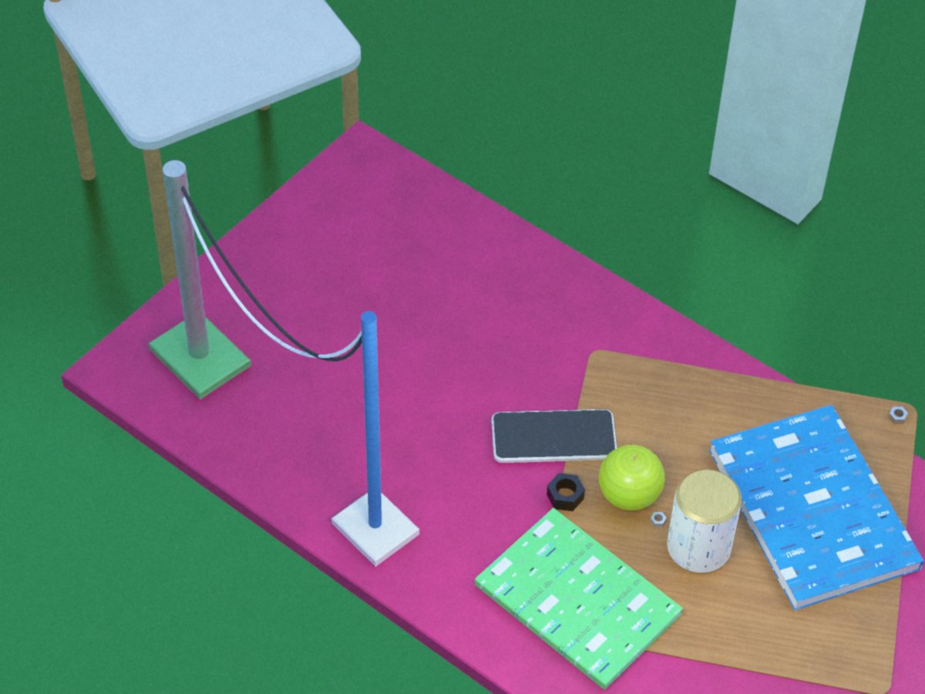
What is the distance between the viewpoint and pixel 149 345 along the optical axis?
101.75 inches

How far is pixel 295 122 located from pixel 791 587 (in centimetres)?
204.2

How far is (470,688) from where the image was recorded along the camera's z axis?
3375 millimetres

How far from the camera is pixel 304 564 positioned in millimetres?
3515

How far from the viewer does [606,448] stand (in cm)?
250.1

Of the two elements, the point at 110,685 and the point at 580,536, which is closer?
the point at 580,536

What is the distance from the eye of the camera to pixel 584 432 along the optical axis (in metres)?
2.515

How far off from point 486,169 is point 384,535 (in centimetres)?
176.2

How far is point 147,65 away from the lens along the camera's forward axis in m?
3.590

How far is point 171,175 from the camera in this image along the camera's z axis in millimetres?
2313

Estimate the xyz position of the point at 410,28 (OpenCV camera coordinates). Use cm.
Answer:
(-10.7, -65.6, 431.8)

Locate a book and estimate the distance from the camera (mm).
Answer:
[815, 507], 2440 mm

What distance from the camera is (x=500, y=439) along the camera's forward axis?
2.506 m

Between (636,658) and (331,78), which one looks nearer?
(636,658)

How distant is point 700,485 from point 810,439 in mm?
219

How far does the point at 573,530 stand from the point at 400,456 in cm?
23.2

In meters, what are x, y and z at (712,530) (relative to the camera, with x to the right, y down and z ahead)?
(0.278, 0.204, 2.329)

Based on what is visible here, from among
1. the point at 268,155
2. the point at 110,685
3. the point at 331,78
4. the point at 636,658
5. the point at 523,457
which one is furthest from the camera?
the point at 268,155
